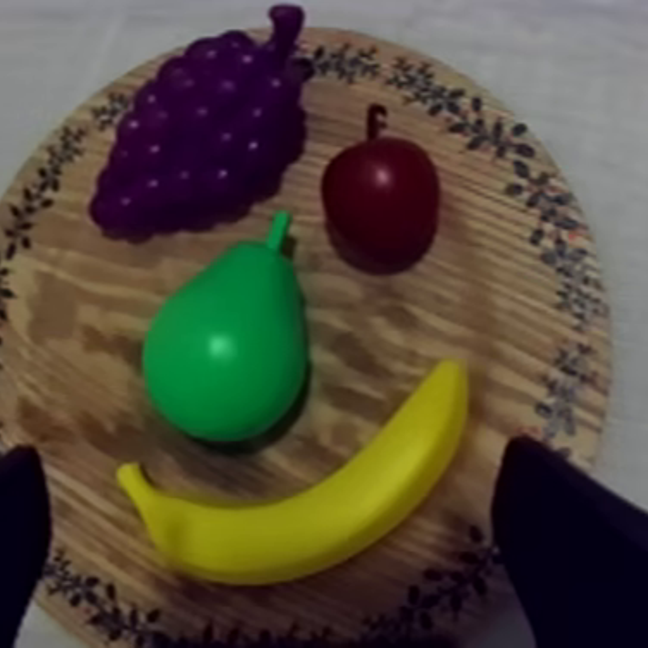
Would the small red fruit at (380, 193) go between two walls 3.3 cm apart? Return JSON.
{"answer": false}

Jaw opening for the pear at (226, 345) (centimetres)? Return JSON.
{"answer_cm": 6.4}

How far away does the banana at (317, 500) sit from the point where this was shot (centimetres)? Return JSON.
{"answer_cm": 24.9}

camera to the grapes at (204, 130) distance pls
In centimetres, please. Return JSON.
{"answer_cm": 28.3}

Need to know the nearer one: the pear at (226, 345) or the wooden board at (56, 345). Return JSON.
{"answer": "pear"}

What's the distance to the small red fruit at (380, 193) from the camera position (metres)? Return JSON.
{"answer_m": 0.259}

